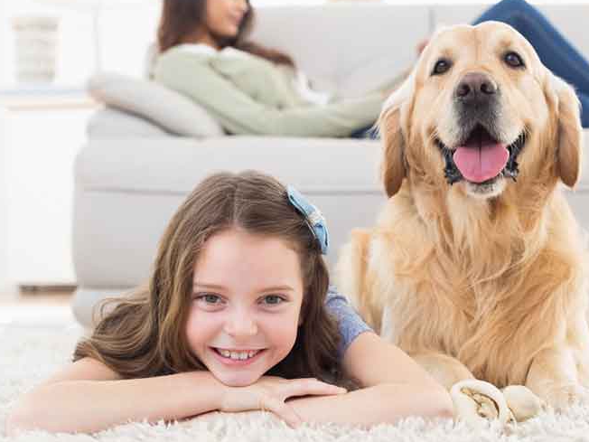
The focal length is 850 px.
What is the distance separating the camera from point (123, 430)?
120 cm

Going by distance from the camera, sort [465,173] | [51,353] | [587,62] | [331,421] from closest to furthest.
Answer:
[331,421] < [465,173] < [51,353] < [587,62]

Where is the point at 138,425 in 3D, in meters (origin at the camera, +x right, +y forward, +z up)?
(-0.22, 1.20, -0.29)

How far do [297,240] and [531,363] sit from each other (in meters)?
0.53

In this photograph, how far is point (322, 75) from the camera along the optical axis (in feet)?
11.4

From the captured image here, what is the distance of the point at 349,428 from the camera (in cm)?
121

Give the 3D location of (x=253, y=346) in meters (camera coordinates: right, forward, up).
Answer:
(-0.06, 1.31, -0.19)

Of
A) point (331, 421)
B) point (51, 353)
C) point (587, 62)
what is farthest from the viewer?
point (587, 62)

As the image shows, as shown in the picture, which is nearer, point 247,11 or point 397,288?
point 397,288

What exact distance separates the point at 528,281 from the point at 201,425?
2.42 ft

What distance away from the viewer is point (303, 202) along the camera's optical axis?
146 centimetres

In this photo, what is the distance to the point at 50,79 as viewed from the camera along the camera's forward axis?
391 centimetres

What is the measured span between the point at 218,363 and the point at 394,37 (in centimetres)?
245

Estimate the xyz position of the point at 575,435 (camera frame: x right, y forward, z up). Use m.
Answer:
(0.39, 1.17, -0.29)

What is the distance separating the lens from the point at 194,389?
1.29m

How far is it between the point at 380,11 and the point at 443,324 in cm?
222

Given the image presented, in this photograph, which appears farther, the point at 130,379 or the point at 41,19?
the point at 41,19

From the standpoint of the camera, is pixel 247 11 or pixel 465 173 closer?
pixel 465 173

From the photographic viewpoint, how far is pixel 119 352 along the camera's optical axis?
145cm

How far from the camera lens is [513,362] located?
160 cm

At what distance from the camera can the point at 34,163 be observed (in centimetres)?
465

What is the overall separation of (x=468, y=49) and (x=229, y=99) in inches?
53.9

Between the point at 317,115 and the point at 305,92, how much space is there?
0.45 metres
